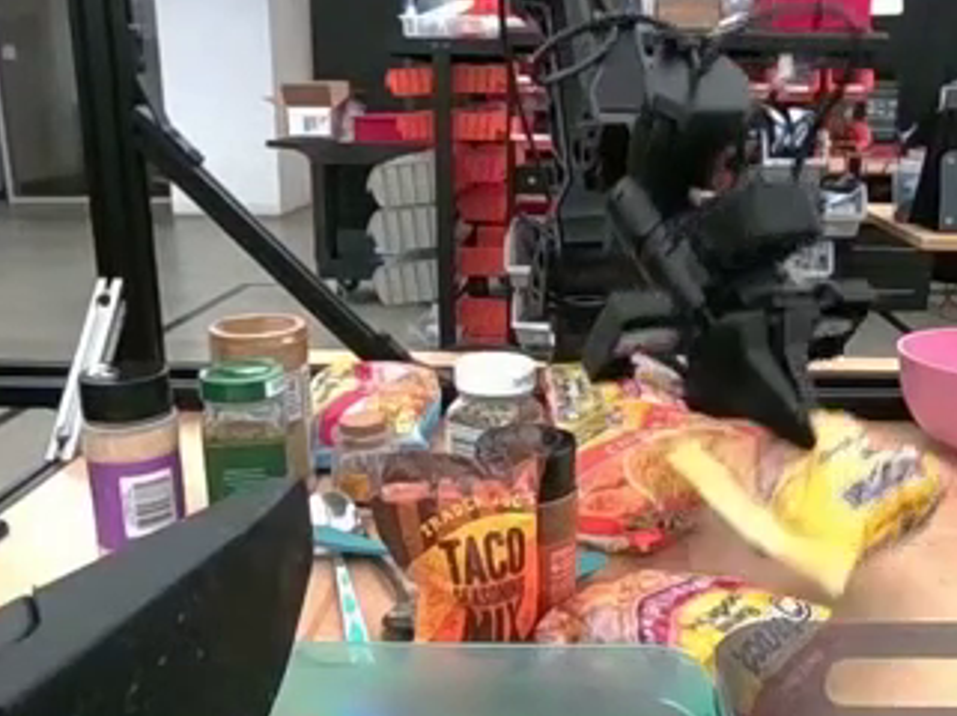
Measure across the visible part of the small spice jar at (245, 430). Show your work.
Actual size ≈ 4.5 cm
Edge pixels: (202, 432), (289, 428)
Size in pixels = √((289 - 202)² + (432 - 428)²) = 87 px
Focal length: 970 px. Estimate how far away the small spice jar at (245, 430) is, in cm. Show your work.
Distance from the camera = focal length × actual size / size in pixels = 970 × 4.5 / 87 = 50.2 cm
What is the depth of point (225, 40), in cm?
546.8
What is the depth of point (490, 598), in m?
0.385
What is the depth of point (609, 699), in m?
0.333
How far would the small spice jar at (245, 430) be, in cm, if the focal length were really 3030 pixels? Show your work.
Distance from the camera = focal length × actual size / size in pixels = 3030 × 4.5 / 87 = 156.7 cm
